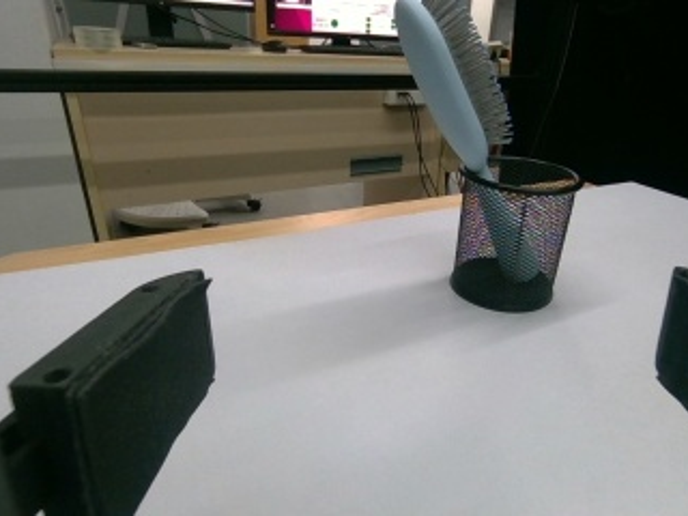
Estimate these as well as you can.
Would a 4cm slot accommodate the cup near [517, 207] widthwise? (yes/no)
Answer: No
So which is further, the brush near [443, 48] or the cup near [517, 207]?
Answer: The cup
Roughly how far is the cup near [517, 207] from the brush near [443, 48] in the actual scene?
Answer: Approx. 11.3cm
